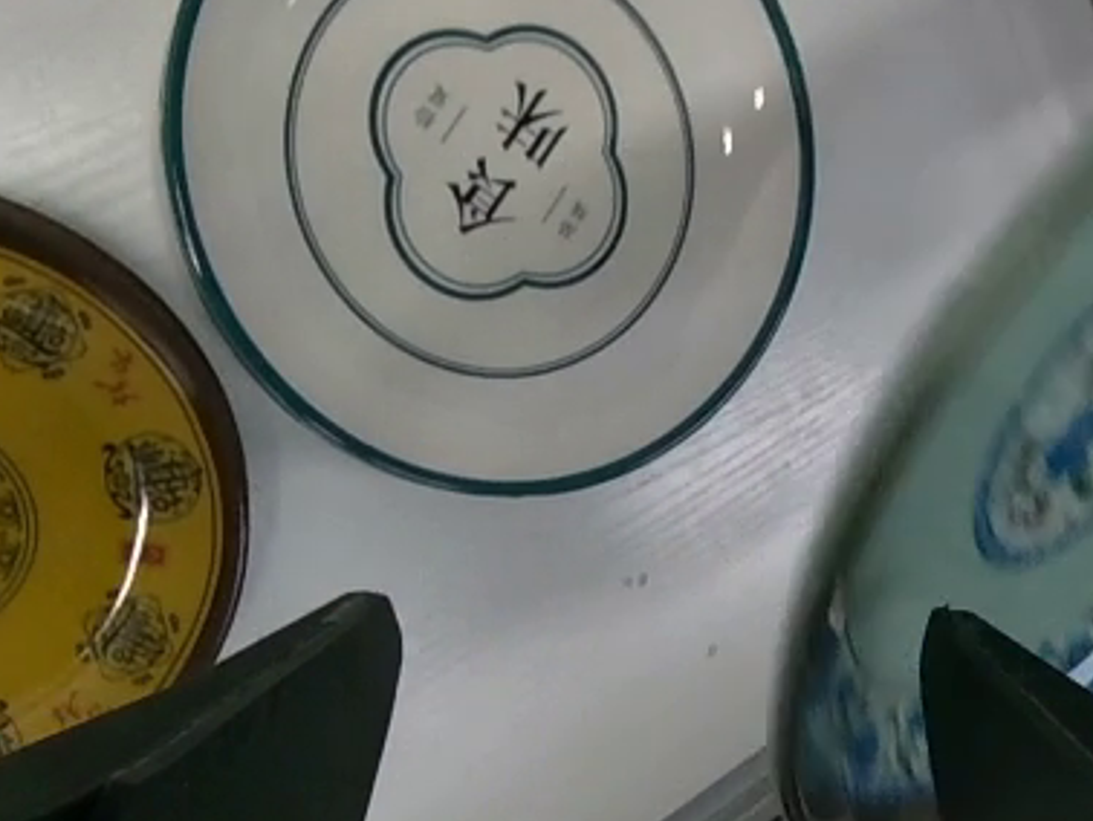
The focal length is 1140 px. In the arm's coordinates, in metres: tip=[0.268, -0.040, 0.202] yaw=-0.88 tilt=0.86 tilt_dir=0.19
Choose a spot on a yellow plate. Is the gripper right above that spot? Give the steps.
Yellow plate: pixel (13, 475)
Spot straight below the gripper: (347, 466)
Gap right in the image ≈ -0.080 m
Gap up in the image ≈ 0.004 m
Image right, in the arm's axes = (cos(yaw), sin(yaw)) = (cos(-0.88), sin(-0.88)) = (0.637, -0.771)
Image up, in the arm's axes = (-sin(yaw), cos(yaw)) = (0.771, 0.637)
Move = gap right × image right + gap up × image up = -0.080 × (0.637, -0.771) + 0.004 × (0.771, 0.637) = (-0.048, 0.064) m
Target = tip + move = (0.268, -0.040) + (-0.048, 0.064) = (0.220, 0.024) m
Distance to move = √((-0.048)² + 0.064²) = 0.080 m
Lined up (within 0.02 m)? 0.080 ≥ 0.02, so no
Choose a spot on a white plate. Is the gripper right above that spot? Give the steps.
White plate: pixel (487, 128)
Spot straight below the gripper: (347, 466)
Gap right in the image ≈ 0.038 m
Gap up in the image ≈ 0.092 m
Image right, in the arm's axes = (cos(yaw), sin(yaw)) = (cos(-0.88), sin(-0.88)) = (0.637, -0.771)
Image up, in the arm's axes = (-sin(yaw), cos(yaw)) = (0.771, 0.637)
Move = gap right × image right + gap up × image up = 0.038 × (0.637, -0.771) + 0.092 × (0.771, 0.637) = (0.095, 0.029) m
Target = tip + move = (0.268, -0.040) + (0.095, 0.029) = (0.363, -0.011) m
Distance to move = √(0.095² + 0.029²) = 0.099 m
Lined up (within 0.02 m)? 0.099 ≥ 0.02, so no
